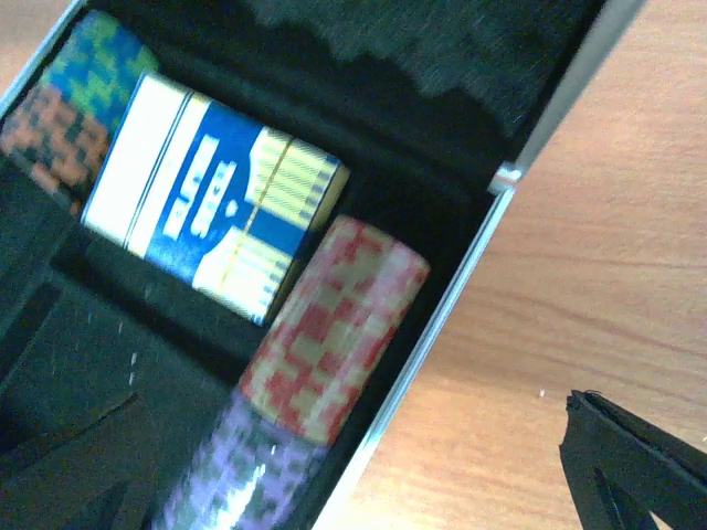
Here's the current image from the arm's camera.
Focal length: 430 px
Question: What do the fingertips have to move, sideways, up/down and forward/back, to reach the blue-yellow card deck at pixel (211, 209)? Report lengths in centimetres.
Answer: 5.6 to the left; 2.0 up; 8.4 forward

